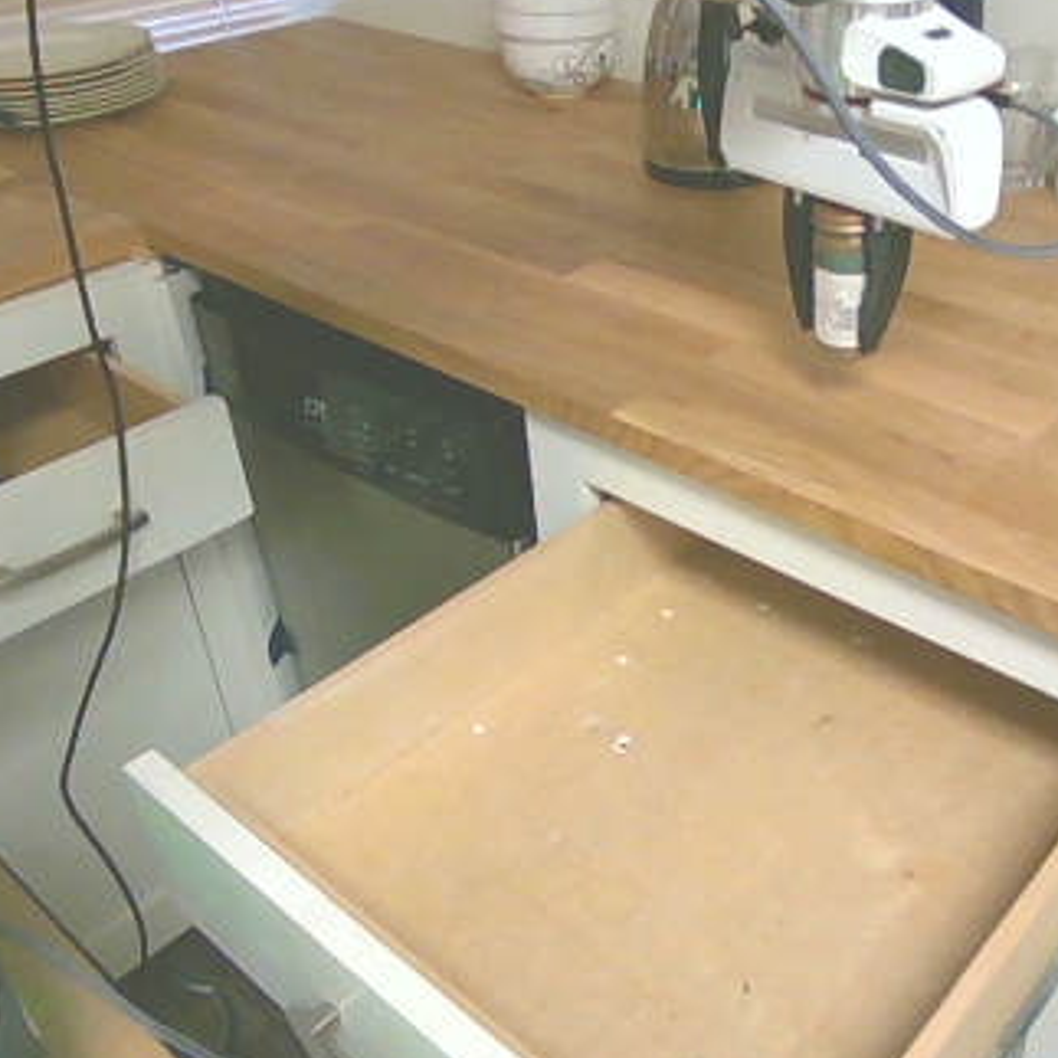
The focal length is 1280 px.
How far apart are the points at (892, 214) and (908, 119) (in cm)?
6.6
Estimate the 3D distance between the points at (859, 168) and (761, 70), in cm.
9.3
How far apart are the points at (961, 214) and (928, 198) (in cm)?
2.4
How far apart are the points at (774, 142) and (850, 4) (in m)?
0.121
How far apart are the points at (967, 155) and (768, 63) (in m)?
0.155
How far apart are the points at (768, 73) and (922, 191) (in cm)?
13.1
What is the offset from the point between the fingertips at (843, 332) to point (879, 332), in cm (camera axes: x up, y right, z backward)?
-0.3, 2.1, 2.4
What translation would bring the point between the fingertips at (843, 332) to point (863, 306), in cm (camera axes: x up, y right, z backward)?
1.3, 0.9, 3.7
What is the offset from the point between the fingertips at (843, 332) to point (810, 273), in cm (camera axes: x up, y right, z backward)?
3.7, -2.3, 1.4
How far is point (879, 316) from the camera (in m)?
0.818
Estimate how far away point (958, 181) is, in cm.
71.4
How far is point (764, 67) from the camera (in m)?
0.792
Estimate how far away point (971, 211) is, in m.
0.723
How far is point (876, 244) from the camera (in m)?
0.788
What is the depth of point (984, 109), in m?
0.714
